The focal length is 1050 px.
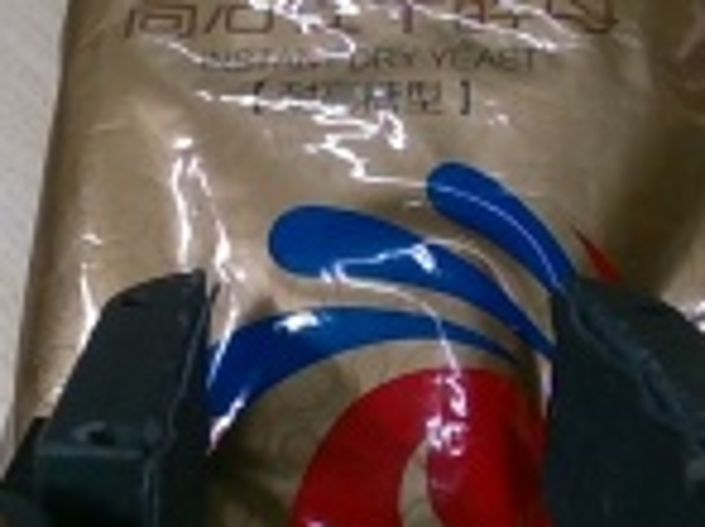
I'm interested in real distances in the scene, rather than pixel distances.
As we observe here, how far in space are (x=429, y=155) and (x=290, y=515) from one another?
0.118 feet

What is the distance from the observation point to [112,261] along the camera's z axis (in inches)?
3.93

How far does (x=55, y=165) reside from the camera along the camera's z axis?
0.352 feet

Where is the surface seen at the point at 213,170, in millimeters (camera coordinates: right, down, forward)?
(-14, -9, 100)

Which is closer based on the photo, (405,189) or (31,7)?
(405,189)

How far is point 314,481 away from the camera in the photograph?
9.0cm

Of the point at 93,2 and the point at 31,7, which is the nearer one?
the point at 93,2

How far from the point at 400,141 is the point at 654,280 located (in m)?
0.029

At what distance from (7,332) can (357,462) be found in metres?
0.065

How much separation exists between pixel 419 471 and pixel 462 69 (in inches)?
1.58

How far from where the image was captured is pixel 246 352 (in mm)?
94

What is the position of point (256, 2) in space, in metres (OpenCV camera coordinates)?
(-0.010, -0.027, 0.107)

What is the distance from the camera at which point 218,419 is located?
0.092 meters

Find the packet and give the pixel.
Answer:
(414, 69)

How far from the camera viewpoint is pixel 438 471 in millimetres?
89

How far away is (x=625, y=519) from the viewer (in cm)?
7.6

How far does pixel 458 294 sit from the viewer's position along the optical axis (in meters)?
0.099
